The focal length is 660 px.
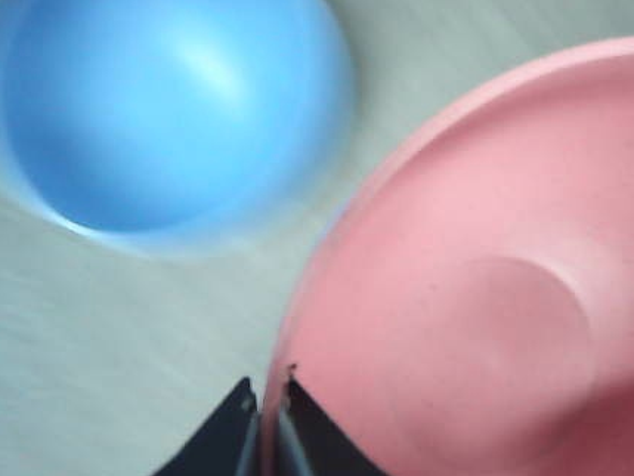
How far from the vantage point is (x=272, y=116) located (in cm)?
33.3

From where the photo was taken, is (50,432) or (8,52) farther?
(50,432)

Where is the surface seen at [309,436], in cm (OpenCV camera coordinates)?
(-0.1, 3.1, 10.2)

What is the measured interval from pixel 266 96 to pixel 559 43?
18.5cm

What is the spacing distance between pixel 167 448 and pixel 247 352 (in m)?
0.063

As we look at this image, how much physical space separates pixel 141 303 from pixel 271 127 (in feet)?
0.362

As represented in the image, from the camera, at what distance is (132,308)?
33.0 cm

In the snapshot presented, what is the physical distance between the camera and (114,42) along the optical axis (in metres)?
0.314

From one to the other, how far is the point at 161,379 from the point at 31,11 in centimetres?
17.9

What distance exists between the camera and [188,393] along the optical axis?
13.15 inches

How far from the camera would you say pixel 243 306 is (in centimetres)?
34.5

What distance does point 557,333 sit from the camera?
0.179 meters

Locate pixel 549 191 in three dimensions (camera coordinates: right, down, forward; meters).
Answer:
(0.054, -0.011, 0.162)

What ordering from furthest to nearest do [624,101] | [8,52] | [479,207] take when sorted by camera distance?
[8,52]
[479,207]
[624,101]

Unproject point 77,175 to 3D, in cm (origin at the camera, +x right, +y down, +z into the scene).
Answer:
(-10.7, -2.8, 29.2)

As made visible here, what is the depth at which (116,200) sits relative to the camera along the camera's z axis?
30.1 centimetres

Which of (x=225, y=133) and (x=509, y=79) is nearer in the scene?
(x=509, y=79)

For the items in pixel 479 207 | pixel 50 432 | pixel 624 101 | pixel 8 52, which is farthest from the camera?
pixel 50 432

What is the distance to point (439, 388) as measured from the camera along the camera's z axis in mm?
175

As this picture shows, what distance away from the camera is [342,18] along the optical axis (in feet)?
1.226

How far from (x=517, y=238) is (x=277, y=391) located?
8.6 centimetres

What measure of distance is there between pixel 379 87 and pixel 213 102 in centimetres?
9.5

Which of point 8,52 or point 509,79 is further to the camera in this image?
point 8,52
